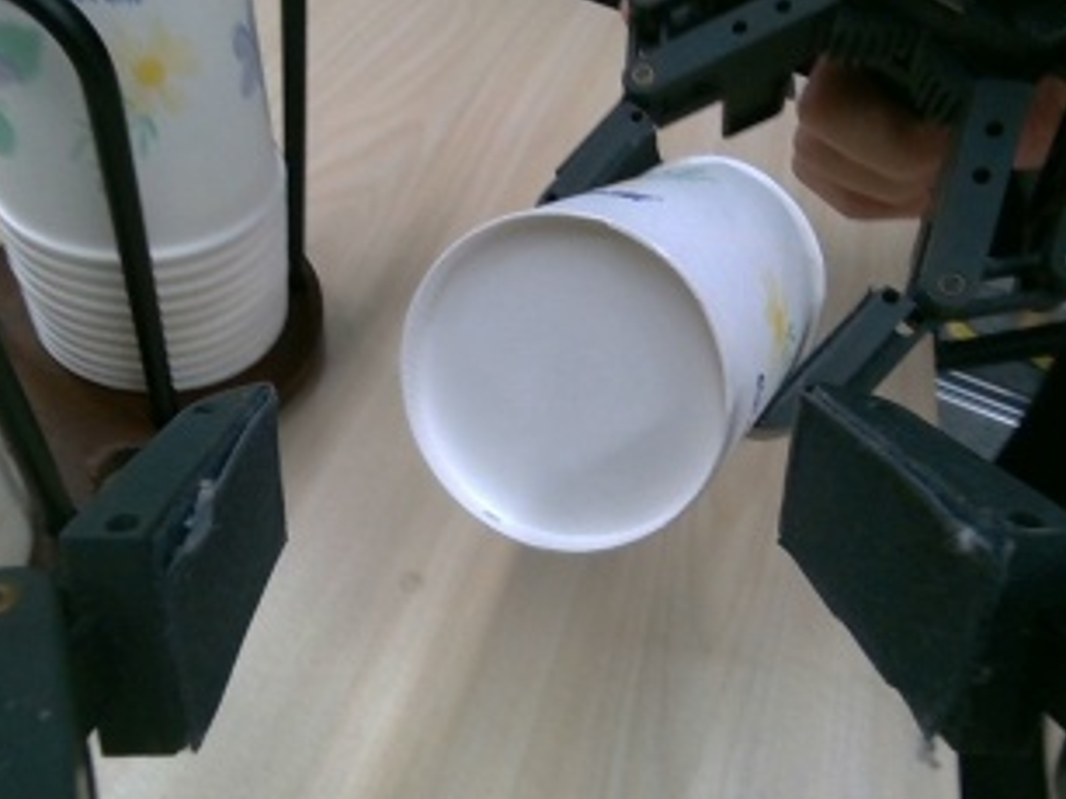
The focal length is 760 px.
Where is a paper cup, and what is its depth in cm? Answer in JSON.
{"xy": [612, 321], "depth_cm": 10.9}
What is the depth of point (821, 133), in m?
0.201
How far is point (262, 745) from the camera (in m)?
0.172
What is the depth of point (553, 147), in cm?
35.4
